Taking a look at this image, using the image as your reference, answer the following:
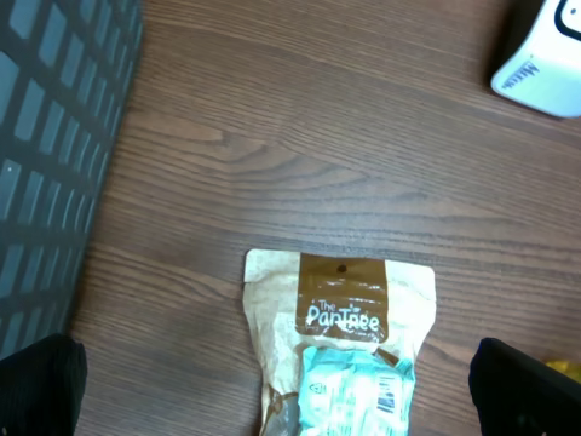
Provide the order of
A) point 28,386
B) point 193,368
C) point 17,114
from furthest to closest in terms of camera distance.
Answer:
point 193,368, point 17,114, point 28,386

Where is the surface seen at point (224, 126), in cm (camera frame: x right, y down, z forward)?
(-5.8, -8.0, 34.4)

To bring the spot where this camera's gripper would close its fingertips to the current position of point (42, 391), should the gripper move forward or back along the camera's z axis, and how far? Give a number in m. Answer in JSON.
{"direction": "back", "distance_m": 0.017}

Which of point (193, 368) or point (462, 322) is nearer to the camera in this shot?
point (193, 368)

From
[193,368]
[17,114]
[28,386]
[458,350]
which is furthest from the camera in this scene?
[458,350]

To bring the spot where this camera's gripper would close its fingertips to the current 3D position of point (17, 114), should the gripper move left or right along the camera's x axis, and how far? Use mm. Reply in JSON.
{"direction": "left", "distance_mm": 110}

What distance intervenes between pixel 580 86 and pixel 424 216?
0.159m

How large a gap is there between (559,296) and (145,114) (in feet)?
1.304

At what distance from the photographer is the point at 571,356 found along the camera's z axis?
1.148 feet

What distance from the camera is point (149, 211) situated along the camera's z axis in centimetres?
32.9

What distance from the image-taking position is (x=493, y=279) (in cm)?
35.1

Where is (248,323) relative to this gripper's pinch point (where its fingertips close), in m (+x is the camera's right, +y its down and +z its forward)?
(-0.029, 0.054, 0.231)

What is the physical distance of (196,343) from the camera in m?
0.320

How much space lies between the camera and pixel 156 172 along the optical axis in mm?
333

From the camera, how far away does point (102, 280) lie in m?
0.319

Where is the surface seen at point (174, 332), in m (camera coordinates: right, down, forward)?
(-0.096, 0.095, 0.320)

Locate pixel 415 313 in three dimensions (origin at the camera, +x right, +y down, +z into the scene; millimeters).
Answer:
(97, 74, 312)

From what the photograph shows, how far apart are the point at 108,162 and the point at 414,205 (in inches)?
10.08

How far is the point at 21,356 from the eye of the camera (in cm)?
7.5

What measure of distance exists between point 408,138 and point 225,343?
0.239m

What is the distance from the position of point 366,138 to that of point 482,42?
148 mm

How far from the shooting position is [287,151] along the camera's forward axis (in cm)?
34.7

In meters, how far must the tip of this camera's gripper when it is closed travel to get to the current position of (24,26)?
0.160

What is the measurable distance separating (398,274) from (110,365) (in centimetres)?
24.5

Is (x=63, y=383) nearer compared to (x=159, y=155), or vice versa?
(x=63, y=383)

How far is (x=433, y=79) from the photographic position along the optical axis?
0.368 metres
